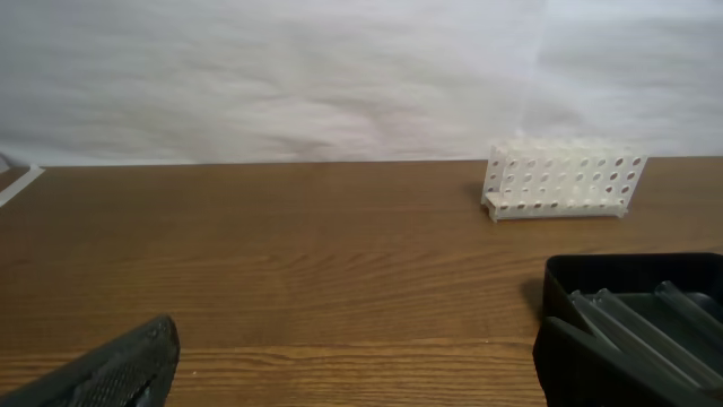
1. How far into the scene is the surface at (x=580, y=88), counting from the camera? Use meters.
0.587
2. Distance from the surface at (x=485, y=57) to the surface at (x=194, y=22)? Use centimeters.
43.2
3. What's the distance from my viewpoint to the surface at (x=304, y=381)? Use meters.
0.278
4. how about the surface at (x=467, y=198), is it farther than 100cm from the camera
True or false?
false
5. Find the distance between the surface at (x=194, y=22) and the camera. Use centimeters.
52.1
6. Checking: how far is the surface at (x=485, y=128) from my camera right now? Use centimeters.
61.6
